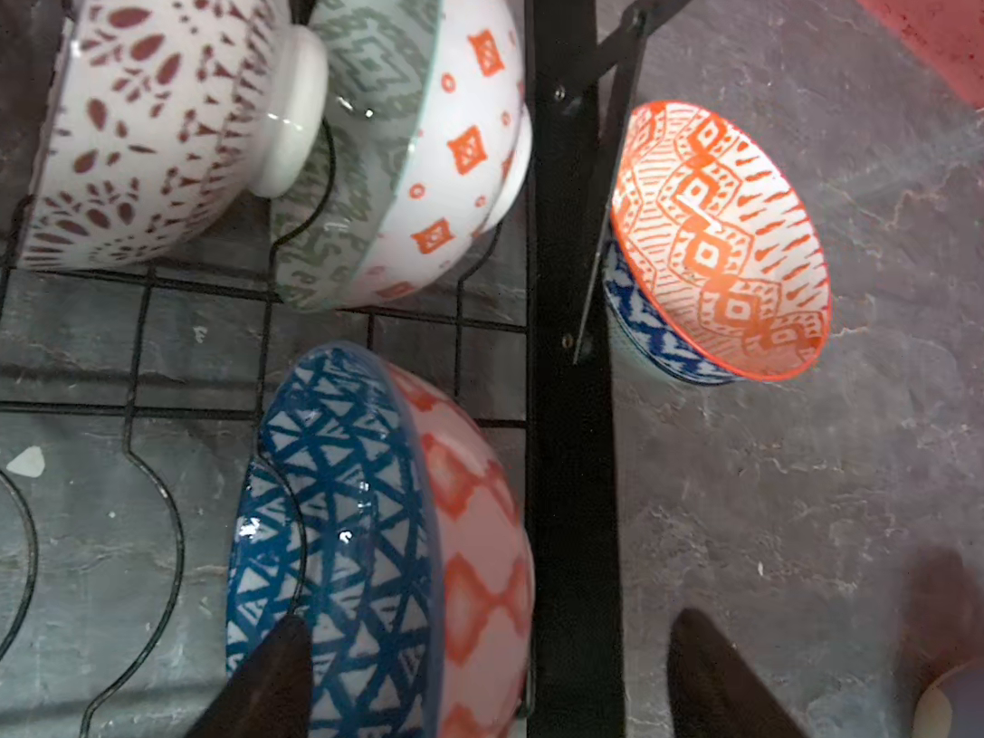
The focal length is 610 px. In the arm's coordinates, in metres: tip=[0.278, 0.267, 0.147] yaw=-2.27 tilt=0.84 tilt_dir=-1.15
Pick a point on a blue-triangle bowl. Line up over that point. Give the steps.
Blue-triangle bowl: pixel (342, 527)
Where the gripper would land: (435, 628)
Error right in the picture: about 0.009 m (measured in the arm's xy plane; from this camera angle, the point appears left of the landing spot)
Error up in the picture: about 0.011 m
Picture right, in the arm's axes = (cos(yaw), sin(yaw)) = (cos(-2.27), sin(-2.27)) = (-0.644, -0.765)
Picture up, in the arm's axes = (-sin(yaw), cos(yaw)) = (0.765, -0.644)
Move = error right * picture right + error up * picture up = 0.009 * (-0.644, -0.765) + 0.011 * (0.765, -0.644) = (0.003, -0.014) m
Target = tip + move = (0.278, 0.267) + (0.003, -0.014) = (0.281, 0.253) m
Length of the move = sqrt(0.003^2 + (-0.014)^2) = 0.014 m
Already lined up (within 0.02 m)? 0.014 < 0.02, so yes
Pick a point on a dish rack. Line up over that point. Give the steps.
Dish rack: pixel (568, 432)
Where the gripper would land: (435, 628)
Error right in the picture: about 0.082 m
Error up in the picture: about 0.040 m
Picture right, in the arm's axes = (cos(yaw), sin(yaw)) = (cos(-2.27), sin(-2.27)) = (-0.644, -0.765)
Picture up, in the arm's axes = (-sin(yaw), cos(yaw)) = (0.765, -0.644)
Move = error right * picture right + error up * picture up = 0.082 * (-0.644, -0.765) + 0.040 * (0.765, -0.644) = (-0.022, -0.088) m
Target = tip + move = (0.278, 0.267) + (-0.022, -0.088) = (0.256, 0.179) m
Length of the move = sqrt((-0.022)^2 + (-0.088)^2) = 0.091 m
Already lined up (within 0.02 m)? 0.091 >= 0.02, so no
